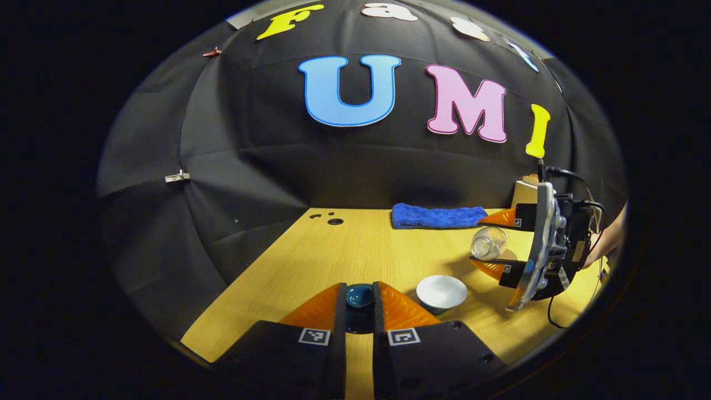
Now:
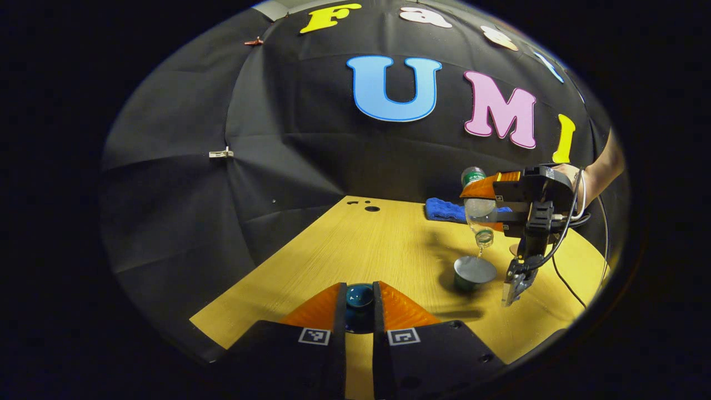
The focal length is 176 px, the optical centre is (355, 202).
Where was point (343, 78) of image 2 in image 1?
[295, 83]
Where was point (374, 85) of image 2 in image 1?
[327, 88]
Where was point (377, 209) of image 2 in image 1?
[341, 221]
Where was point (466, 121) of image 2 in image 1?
[429, 120]
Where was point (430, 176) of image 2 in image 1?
[394, 181]
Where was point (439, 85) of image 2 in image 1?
[397, 83]
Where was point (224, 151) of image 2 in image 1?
[179, 174]
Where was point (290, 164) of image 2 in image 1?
[247, 181]
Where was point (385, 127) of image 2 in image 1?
[341, 133]
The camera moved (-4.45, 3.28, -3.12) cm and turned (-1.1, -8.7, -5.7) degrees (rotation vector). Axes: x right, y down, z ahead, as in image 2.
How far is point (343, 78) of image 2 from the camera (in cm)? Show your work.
In image 1: (295, 83)
Lens distortion: too large to triangulate
Depth by eye ≈ 48.5 cm
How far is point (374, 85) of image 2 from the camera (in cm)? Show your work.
In image 1: (327, 88)
Lens distortion: too large to triangulate
Depth by eye ≈ 47.9 cm
